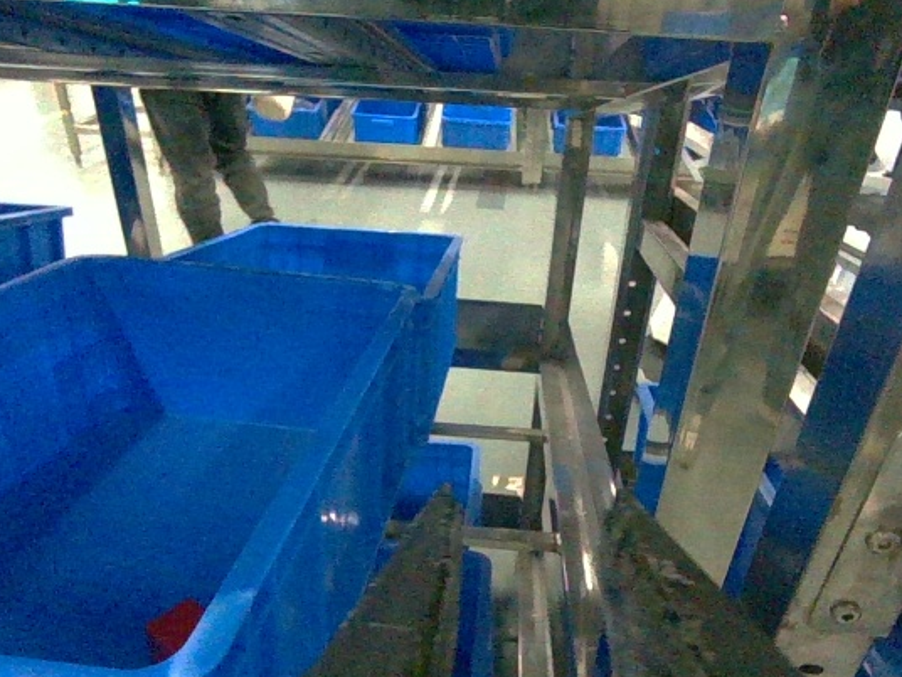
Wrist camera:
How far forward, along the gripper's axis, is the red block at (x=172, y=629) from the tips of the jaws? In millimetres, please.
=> Along where the gripper points, the separation between its tips and the red block at (x=172, y=629) is 192 mm.
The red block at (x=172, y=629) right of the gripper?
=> Nope.
